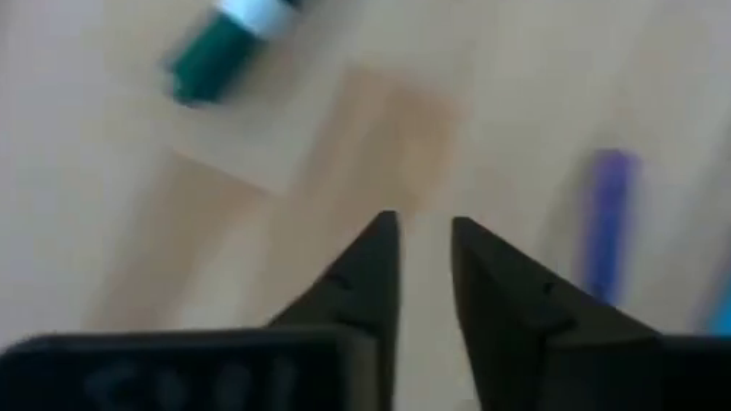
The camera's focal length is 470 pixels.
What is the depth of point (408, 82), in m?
0.15
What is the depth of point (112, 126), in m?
0.14
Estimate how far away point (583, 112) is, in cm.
16.0
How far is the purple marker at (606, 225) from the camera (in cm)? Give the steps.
Physical size ≈ 1.5 cm
Endpoints: (585, 223), (626, 228)
Size in pixels = √((626 − 585)² + (228 − 223)²) = 41 px
Distance = focal length × physical size ÷ size in pixels = 470 × 1.5 ÷ 41 = 17.2 cm
